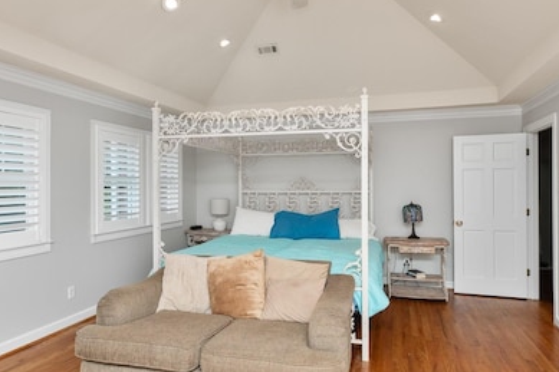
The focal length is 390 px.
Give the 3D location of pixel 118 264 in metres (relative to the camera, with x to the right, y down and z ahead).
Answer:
(-1.87, 0.92, 4.65)

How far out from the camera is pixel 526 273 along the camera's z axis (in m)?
4.70

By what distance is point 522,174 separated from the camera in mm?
4673

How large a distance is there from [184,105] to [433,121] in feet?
11.1

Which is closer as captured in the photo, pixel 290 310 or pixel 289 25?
pixel 290 310

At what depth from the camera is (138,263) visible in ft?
16.2

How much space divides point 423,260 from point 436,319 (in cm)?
128

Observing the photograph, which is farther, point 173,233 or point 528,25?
point 173,233

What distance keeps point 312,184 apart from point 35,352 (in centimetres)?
375

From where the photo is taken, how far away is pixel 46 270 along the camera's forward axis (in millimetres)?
3782

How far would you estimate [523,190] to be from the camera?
4.68m

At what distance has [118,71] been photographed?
4.16 m

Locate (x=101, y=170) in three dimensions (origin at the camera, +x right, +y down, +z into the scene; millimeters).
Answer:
(-1939, -177, 4357)

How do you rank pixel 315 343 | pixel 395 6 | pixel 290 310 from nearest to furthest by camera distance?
pixel 315 343 → pixel 290 310 → pixel 395 6

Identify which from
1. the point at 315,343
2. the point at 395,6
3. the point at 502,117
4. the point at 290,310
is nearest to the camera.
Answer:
the point at 315,343

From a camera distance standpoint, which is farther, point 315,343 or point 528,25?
point 528,25

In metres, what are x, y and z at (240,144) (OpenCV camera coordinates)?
(-0.57, -0.62, 5.84)

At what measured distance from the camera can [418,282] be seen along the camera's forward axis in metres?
5.14

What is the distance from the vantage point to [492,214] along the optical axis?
4.83 meters

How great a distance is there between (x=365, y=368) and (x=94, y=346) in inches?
77.2

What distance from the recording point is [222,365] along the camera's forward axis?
230 cm

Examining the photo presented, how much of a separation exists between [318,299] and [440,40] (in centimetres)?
331

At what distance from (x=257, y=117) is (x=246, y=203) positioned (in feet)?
8.83
